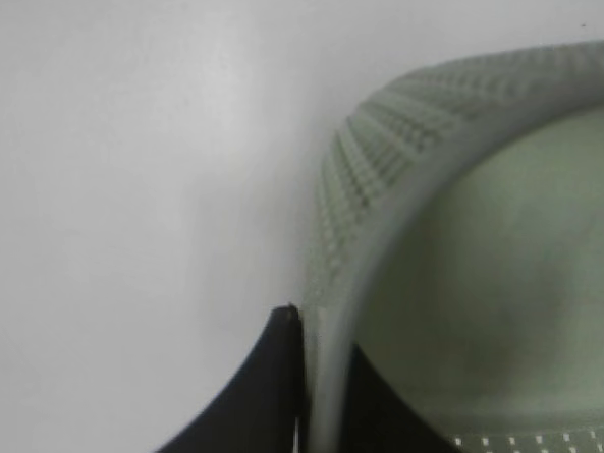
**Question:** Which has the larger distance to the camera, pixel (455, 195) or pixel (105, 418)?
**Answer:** Pixel (105, 418)

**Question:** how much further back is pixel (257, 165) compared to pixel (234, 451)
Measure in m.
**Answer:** Roughly 0.175 meters

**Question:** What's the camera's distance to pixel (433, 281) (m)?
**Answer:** Roughly 0.184 meters

